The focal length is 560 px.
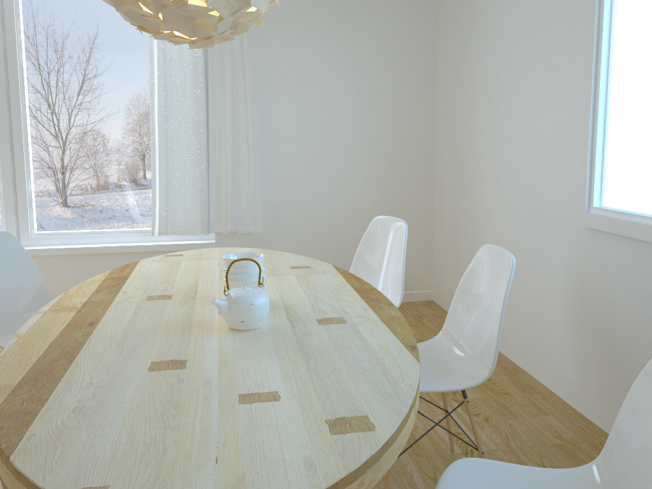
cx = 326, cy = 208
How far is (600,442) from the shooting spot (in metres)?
2.41

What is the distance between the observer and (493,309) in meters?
2.00

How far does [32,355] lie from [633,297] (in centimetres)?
219

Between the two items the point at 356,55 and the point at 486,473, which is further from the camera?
the point at 356,55

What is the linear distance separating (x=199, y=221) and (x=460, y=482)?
9.66 feet

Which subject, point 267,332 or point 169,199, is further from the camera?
point 169,199

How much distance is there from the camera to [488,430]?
2511 mm

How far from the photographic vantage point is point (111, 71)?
399cm

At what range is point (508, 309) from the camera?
10.9 ft

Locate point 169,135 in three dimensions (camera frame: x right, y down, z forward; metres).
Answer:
(-1.09, -0.51, 3.93)

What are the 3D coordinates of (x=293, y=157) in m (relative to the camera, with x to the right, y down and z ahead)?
(-0.24, -0.38, 4.20)

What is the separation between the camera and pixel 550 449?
7.73 feet

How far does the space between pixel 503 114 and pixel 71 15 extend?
297 centimetres

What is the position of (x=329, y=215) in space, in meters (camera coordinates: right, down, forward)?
(0.03, 0.05, 4.31)

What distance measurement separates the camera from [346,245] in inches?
172

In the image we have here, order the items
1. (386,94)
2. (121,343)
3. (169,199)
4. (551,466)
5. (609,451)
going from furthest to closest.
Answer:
(386,94), (169,199), (551,466), (121,343), (609,451)

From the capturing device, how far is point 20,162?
12.9ft

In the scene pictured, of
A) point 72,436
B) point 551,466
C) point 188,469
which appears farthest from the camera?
point 551,466

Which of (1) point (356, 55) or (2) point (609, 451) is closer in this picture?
(2) point (609, 451)

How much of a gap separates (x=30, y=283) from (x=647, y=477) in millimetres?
2465

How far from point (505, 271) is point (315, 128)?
2.48 meters

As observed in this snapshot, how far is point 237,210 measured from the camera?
13.4ft

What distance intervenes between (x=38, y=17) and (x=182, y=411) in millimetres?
3601
